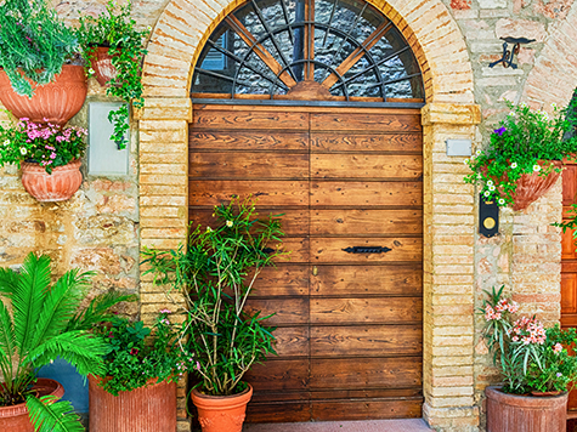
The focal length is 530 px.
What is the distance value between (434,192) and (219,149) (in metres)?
1.62

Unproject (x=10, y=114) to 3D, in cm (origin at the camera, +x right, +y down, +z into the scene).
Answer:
(-191, -70, 361)

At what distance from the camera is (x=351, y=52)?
404cm

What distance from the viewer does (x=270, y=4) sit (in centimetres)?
393

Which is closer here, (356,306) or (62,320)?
(62,320)

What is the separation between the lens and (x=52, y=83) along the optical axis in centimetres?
339

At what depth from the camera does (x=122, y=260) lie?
3.71 meters

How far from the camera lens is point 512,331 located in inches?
154

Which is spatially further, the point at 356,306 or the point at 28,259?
the point at 356,306

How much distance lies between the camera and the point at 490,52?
3.95 metres

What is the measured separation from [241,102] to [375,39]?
1142 mm

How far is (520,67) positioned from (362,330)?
231cm

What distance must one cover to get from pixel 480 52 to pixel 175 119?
2285 mm

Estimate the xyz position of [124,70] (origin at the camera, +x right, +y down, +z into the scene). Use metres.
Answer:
(-1.07, -0.95, 3.42)

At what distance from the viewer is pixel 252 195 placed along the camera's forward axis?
3974 mm

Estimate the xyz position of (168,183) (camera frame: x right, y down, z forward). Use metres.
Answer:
(-0.84, -0.22, 3.67)

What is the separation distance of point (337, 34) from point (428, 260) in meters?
1.84

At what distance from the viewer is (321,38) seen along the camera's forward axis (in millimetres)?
4022

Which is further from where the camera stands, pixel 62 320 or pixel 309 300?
pixel 309 300

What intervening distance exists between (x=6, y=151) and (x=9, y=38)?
71 cm

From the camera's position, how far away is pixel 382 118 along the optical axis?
13.4ft
